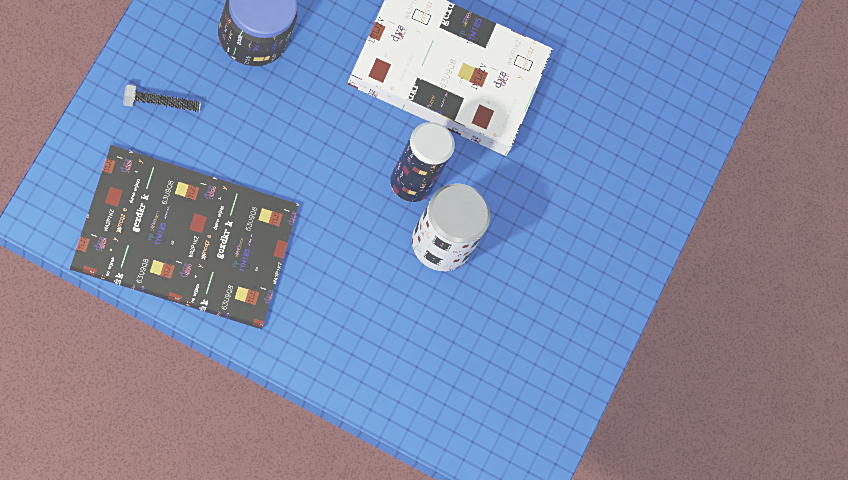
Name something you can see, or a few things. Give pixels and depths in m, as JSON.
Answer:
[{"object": "can", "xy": [450, 227], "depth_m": 3.058}]

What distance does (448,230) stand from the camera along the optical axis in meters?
3.056

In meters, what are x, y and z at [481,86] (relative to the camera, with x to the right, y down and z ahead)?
(0.071, -0.188, 3.218)

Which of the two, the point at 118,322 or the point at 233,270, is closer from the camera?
the point at 233,270

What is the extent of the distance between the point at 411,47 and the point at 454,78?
0.065 m

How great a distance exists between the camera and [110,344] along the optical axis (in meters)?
3.744

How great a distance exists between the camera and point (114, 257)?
3.064m

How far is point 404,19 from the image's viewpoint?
322.8 centimetres

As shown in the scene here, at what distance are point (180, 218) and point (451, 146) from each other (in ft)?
1.089

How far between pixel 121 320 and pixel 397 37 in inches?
30.15

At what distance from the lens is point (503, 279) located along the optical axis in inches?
124.73

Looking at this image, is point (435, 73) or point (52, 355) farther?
point (52, 355)

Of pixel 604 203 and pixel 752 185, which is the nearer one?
pixel 604 203

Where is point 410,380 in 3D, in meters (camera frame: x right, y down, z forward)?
(-0.016, 0.166, 3.101)

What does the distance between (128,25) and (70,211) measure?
25.3cm

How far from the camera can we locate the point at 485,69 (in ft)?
10.587

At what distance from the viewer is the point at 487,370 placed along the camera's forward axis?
3.124 m

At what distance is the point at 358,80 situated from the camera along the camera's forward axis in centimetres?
319.4
